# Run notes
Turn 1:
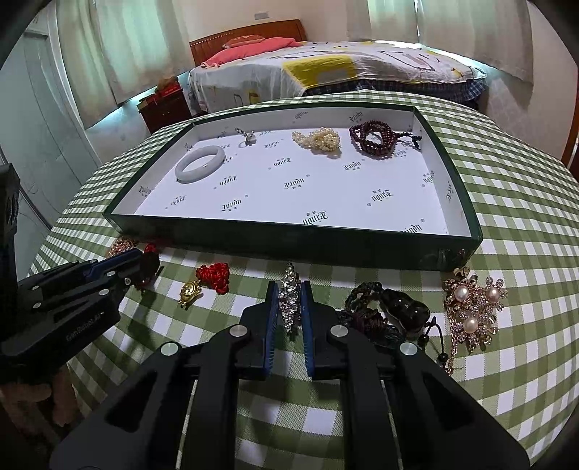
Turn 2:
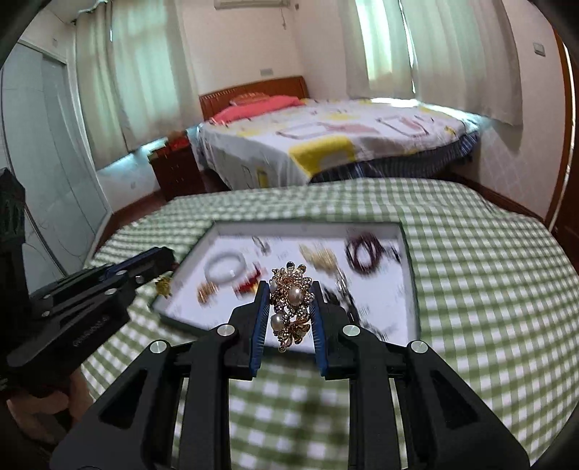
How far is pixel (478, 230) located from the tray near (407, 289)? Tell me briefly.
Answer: ~8.9 inches
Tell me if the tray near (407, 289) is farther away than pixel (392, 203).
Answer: No
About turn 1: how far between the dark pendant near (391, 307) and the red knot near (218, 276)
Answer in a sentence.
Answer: They're about 4.2 inches apart.
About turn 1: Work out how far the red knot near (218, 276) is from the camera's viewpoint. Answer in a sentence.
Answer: The red knot near (218, 276) sits about 5.5 inches away.
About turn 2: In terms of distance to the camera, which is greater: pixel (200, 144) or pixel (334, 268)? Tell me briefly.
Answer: pixel (200, 144)
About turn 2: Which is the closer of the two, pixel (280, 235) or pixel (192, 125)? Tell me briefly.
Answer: Looks like pixel (280, 235).
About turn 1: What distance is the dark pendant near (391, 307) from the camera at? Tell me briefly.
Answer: 4.1 inches.
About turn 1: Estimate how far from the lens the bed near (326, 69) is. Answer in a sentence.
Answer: The depth is 18.7 inches.
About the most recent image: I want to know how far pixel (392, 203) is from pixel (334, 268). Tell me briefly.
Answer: About 8.7 inches apart.
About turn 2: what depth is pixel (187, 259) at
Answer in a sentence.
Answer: I'd estimate 13.4 inches.
